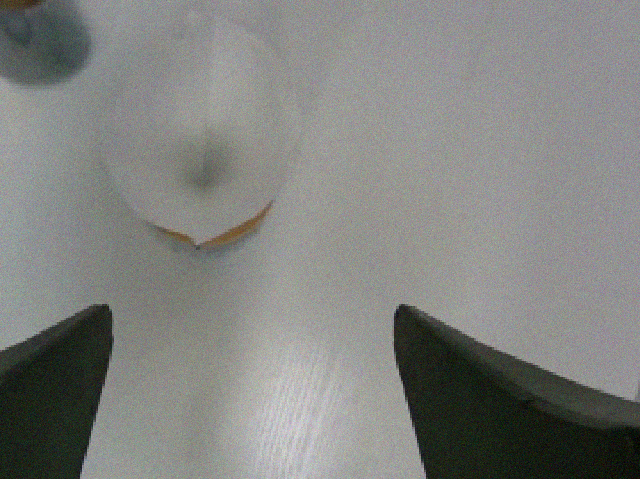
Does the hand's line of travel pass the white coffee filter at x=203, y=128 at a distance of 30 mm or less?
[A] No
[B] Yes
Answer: A
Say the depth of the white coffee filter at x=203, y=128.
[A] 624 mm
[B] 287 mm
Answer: B
